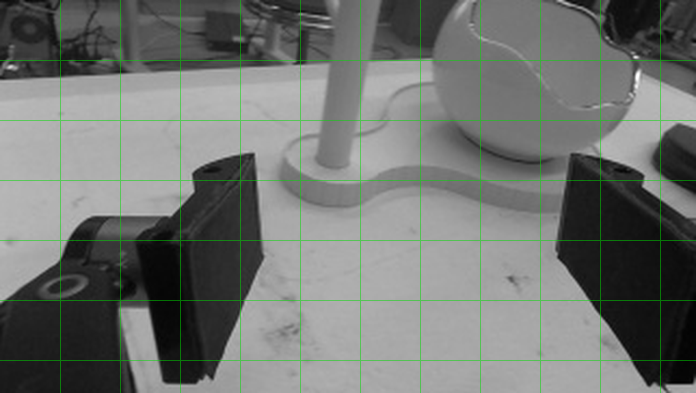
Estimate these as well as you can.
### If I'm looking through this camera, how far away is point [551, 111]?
0.265 m.

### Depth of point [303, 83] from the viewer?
0.397 m.

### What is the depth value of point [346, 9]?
0.227 m.

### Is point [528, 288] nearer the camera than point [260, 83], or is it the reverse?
Point [528, 288].

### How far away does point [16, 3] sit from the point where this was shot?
1.294 m.

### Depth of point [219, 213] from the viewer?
0.081 m.

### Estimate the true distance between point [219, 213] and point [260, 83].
0.321 m.

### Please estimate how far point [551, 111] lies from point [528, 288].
0.104 m.

